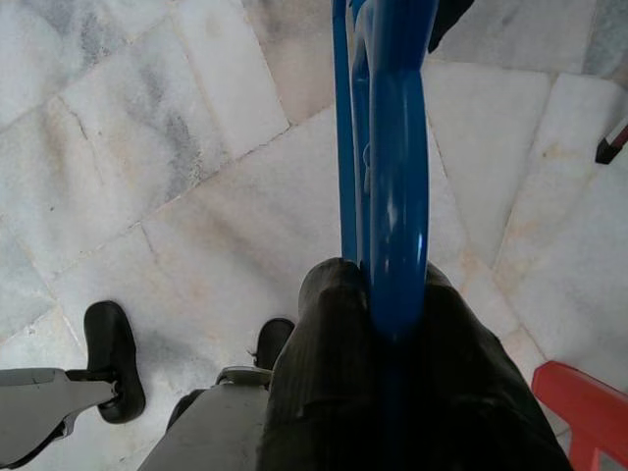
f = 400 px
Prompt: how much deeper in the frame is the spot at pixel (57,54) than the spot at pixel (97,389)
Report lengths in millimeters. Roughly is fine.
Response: Around 141 mm

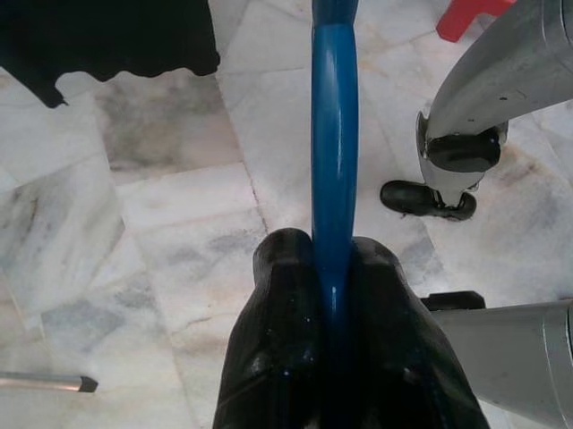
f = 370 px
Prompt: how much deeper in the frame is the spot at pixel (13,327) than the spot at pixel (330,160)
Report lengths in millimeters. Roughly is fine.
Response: Around 738 mm

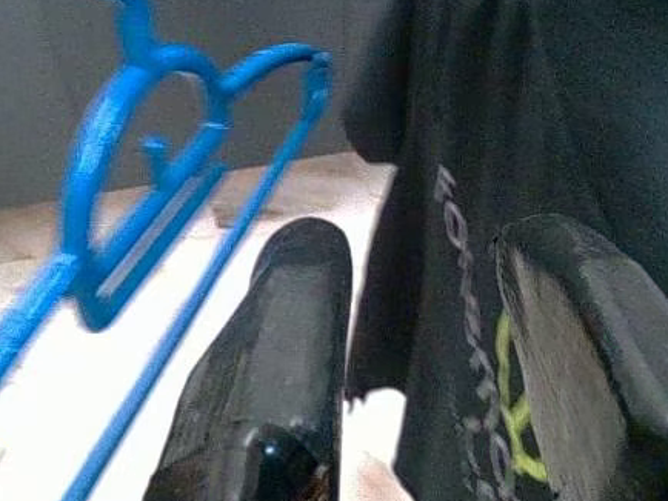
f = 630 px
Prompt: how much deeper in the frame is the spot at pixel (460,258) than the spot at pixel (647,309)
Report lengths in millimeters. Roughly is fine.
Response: Around 248 mm

